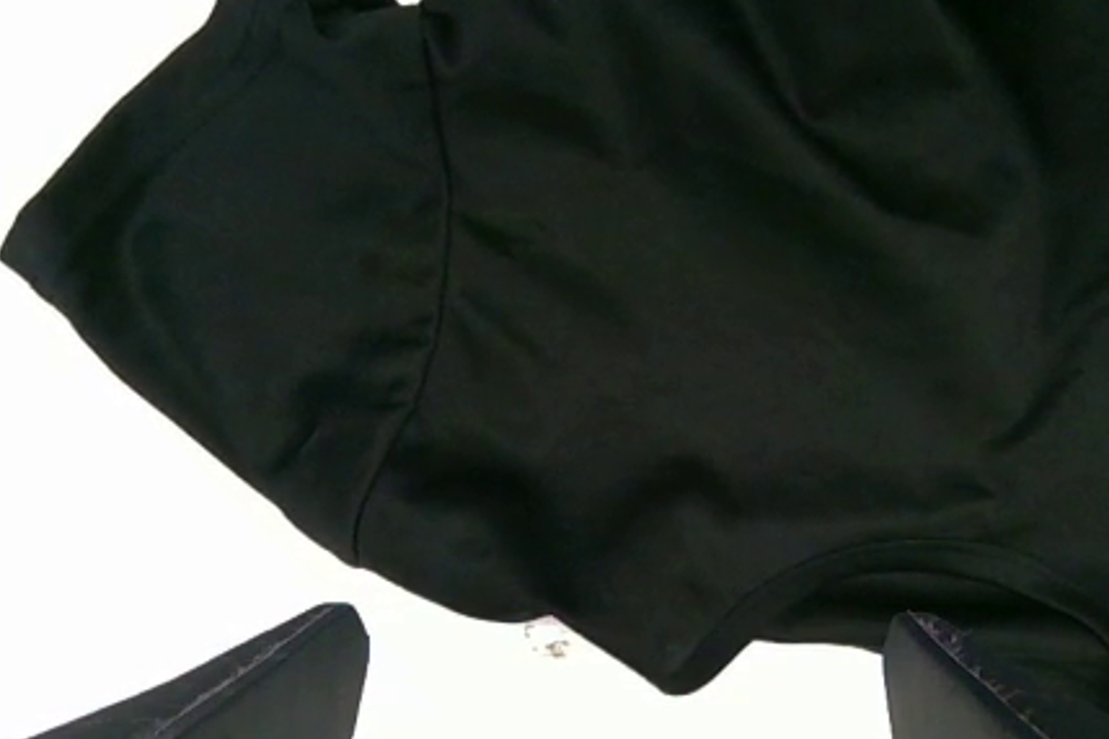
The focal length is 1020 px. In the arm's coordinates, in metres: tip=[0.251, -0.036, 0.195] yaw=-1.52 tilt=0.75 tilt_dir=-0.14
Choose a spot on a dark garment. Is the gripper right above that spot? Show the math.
Dark garment: at (802, 259)
Where the gripper would land: (542, 484)
Error right in the image: about 0.084 m
Error up in the image: about 0.072 m
Image right, in the arm's axes = (cos(yaw), sin(yaw)) = (cos(-1.52), sin(-1.52)) = (0.051, -0.999)
Image up, in the arm's axes = (-sin(yaw), cos(yaw)) = (0.999, 0.051)
Move = error right * image right + error up * image up = 0.084 * (0.051, -0.999) + 0.072 * (0.999, 0.051) = (0.076, -0.080) m
New position = tip + move = (0.251, -0.036) + (0.076, -0.080) = (0.327, -0.116) m
Distance to move = sqrt(0.076^2 + (-0.080)^2) = 0.110 m
Lined up (within 0.02 m)? 0.110 >= 0.02, so no
